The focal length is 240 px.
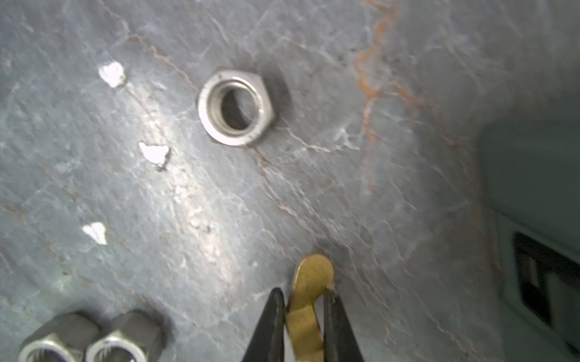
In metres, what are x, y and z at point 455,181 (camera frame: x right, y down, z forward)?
(0.068, 0.000, 0.094)

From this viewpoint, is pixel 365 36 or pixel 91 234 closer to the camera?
pixel 365 36

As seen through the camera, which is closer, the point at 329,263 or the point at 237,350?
the point at 329,263

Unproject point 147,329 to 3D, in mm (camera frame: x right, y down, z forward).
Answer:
(-60, 58, 107)

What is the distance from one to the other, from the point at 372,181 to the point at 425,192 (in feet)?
0.076

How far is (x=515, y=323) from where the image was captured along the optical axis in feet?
0.313

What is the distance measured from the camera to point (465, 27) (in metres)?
0.081

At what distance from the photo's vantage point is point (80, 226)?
103mm

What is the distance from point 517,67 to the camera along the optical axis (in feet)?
0.274

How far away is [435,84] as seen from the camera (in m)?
0.086

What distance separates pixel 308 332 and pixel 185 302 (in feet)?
0.188

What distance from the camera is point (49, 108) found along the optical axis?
92 mm

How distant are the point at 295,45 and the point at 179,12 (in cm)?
4.2

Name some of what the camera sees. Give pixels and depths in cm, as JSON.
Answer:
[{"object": "silver hex nut", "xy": [237, 107], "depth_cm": 8.9}, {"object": "brass wing nut", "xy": [314, 269], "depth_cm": 9.3}]

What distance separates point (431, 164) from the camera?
93 mm

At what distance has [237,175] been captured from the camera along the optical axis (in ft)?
0.315

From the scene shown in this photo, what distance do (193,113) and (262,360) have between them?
3.09 inches
